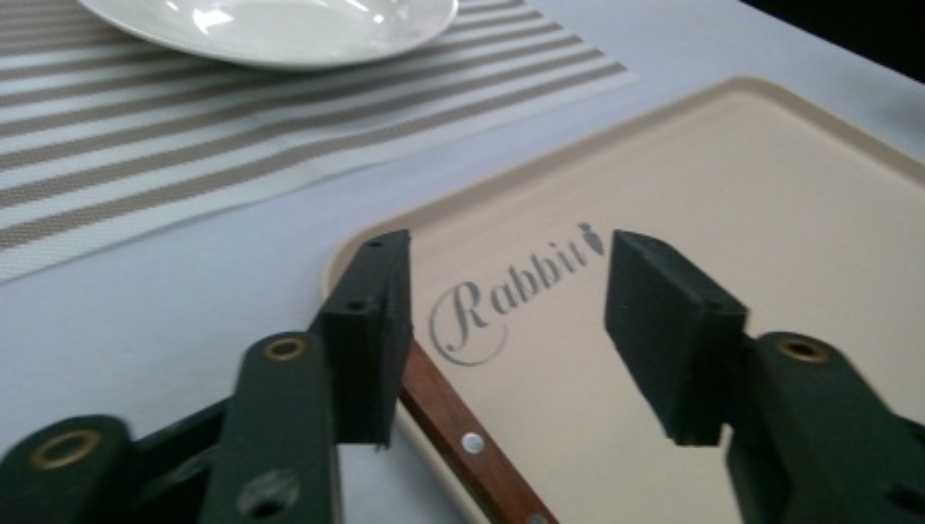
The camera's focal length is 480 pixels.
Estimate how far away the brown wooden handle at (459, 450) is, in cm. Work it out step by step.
Actual span ~ 1.4 cm
Edges: (445, 462), (485, 431)
Span in pixels = sqrt((485 - 445)**2 + (462 - 431)**2) = 51 px
Distance from the camera = focal length * actual span / span in pixels = 480 * 1.4 / 51 = 13.2 cm
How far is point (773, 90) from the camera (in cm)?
35.6
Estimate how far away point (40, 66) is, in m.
0.23
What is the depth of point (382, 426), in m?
0.08
